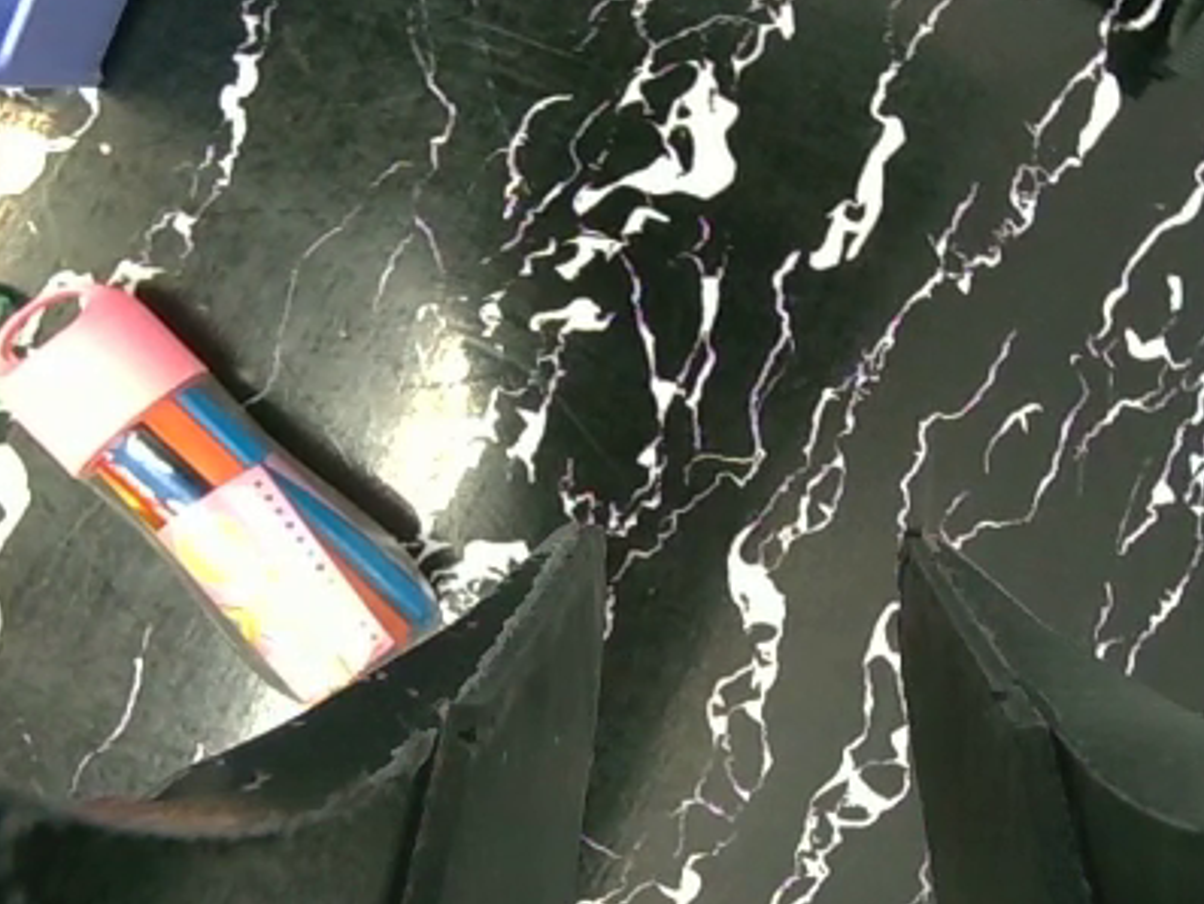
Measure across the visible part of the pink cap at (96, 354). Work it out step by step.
True span ≈ 4.2 cm
Edges: (15, 420), (148, 313)
Apparent span = √((148 − 15)² + (420 − 313)²) = 171 px
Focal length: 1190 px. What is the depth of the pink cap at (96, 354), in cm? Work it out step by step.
Distance = focal length × true span / apparent span = 1190 × 4.2 / 171 = 29.2 cm
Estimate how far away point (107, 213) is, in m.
0.33
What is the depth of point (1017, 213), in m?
0.38
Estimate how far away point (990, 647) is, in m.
0.10
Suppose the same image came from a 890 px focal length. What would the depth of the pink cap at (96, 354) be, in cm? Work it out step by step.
Distance = focal length × true span / apparent span = 890 × 4.2 / 171 = 21.9 cm
